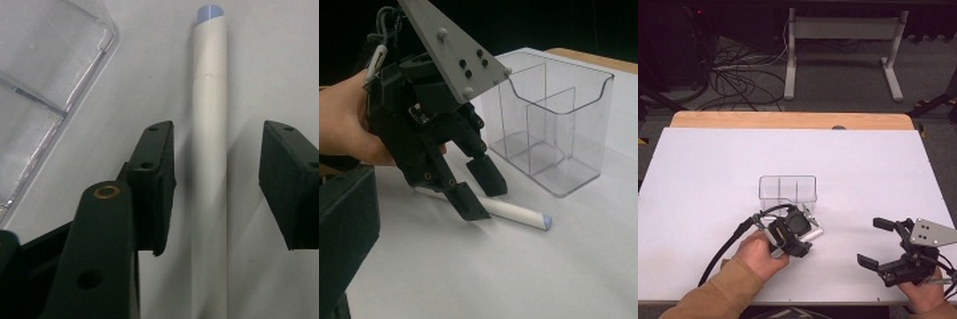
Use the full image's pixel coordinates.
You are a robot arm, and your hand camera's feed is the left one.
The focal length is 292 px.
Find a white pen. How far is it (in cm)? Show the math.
Position in the image: (209, 131)
Edge pixels: (192, 162), (225, 162)
Size in the image = 225 - 192 = 33 px
Physical size ~ 1.2 cm
Distance from the camera = focal length * physical size / size in the image = 292 * 1.2 / 33 = 10.6 cm
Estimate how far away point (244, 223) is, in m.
0.113
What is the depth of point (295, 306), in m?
0.109
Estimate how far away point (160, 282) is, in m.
0.112
